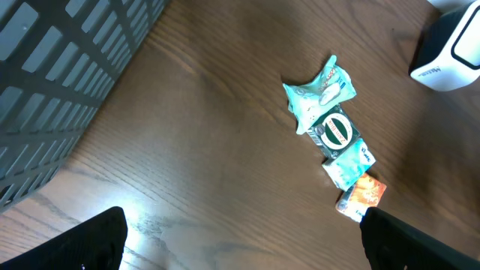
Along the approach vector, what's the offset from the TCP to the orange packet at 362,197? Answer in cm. Estimated 23.0 cm.
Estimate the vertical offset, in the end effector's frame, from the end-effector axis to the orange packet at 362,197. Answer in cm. Move 18.4 cm down.
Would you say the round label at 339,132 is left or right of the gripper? Right, I think.
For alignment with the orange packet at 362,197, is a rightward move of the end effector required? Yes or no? yes
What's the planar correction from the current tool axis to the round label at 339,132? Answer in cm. You'd move 15.1 cm right and 8.9 cm down.
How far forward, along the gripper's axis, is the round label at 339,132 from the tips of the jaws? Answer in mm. Approximately 270 mm.
